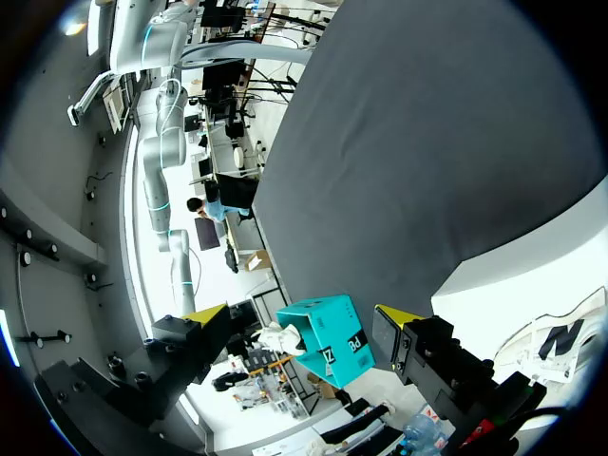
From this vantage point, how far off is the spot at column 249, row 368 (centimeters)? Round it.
234 centimeters.
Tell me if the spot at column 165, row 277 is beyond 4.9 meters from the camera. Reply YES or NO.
NO.
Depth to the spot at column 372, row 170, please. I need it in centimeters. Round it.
41 centimeters.
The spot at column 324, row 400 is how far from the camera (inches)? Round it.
105 inches.
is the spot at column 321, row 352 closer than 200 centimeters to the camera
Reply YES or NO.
YES.
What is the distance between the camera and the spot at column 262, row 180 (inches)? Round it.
41 inches.
